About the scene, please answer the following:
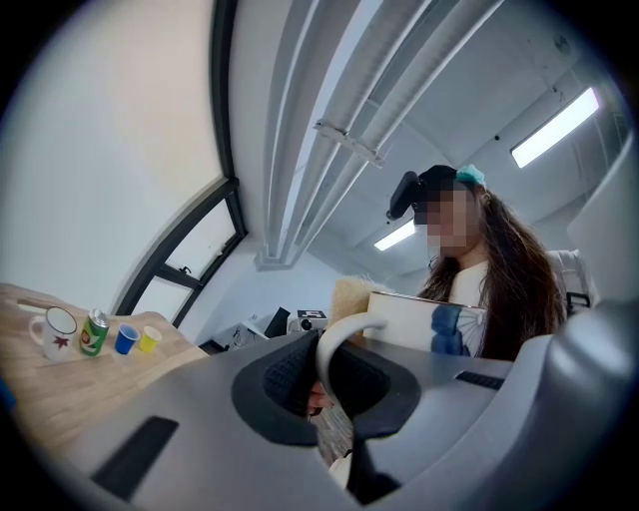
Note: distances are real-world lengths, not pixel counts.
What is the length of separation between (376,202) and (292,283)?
2.096 metres

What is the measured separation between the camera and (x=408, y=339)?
0.091 metres

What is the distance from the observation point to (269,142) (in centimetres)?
72.9

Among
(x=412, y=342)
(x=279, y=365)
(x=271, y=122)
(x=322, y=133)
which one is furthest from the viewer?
(x=322, y=133)

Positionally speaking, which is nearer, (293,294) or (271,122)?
(271,122)

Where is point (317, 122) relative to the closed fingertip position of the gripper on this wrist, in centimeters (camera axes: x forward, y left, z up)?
(56.5, 1.6, 81.5)

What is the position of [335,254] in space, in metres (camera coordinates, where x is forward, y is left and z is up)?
(3.352, -0.392, 0.092)

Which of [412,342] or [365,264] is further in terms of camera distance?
[365,264]

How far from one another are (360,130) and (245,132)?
0.669 m

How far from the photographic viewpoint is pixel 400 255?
2.976 m

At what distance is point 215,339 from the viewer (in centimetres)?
190.4

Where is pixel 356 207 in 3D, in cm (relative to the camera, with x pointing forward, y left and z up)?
(264.4, -70.7, 94.0)

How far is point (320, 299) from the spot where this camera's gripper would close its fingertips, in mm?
2858

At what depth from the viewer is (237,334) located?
179.2 centimetres

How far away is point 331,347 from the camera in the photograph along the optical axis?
0.085m

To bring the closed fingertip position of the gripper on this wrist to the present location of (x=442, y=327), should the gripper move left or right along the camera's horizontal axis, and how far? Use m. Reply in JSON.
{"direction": "right", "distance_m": 0.078}

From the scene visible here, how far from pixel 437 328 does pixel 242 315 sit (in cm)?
269.4

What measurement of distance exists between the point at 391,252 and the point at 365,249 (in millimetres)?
603

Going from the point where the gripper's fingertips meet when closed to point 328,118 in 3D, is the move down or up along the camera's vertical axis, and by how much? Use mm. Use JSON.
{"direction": "up", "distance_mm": 806}

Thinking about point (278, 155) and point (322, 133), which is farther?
point (278, 155)

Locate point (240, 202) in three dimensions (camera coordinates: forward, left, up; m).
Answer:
(1.351, 0.778, 0.558)

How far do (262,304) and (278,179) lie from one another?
2036 millimetres

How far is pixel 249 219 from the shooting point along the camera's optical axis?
5.109 feet

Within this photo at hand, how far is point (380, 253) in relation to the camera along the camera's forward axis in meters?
3.269

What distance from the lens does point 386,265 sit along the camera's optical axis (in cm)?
351.0

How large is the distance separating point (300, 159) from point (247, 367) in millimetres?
1216

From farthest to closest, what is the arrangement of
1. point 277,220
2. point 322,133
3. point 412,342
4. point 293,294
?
1. point 293,294
2. point 277,220
3. point 322,133
4. point 412,342
